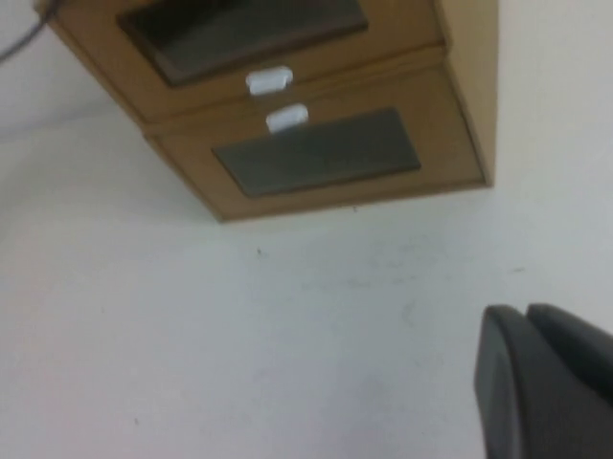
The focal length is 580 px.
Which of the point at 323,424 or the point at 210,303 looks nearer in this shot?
the point at 323,424

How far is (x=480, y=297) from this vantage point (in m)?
0.44

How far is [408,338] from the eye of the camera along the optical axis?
0.44 metres

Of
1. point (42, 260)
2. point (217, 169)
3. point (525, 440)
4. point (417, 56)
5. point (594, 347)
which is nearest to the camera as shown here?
point (525, 440)

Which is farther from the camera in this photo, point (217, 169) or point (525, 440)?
point (217, 169)

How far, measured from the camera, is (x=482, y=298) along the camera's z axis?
0.44 metres

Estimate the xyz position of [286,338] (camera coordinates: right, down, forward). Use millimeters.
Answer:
(-10, 88, 493)

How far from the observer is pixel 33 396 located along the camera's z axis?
0.59 metres

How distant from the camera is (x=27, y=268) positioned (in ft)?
2.48

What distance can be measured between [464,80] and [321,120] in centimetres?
11.5

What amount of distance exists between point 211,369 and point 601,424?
464 millimetres

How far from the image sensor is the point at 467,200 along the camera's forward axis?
50.6cm

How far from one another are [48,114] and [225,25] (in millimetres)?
647

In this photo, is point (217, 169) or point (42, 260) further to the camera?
point (42, 260)

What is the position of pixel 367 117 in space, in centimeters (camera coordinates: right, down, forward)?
(5.4, -9.4, 45.7)

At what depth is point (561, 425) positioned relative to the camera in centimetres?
6.8

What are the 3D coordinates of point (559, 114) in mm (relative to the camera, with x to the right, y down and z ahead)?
(235, -110, 527)

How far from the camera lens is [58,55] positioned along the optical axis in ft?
2.80

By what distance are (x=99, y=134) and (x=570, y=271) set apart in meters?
0.74

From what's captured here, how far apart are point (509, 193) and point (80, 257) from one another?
50.2 centimetres

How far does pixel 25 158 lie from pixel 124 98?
1.931 feet

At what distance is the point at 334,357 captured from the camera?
0.46 metres

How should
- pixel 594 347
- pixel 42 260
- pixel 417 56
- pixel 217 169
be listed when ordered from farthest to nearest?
pixel 42 260 > pixel 217 169 > pixel 417 56 > pixel 594 347
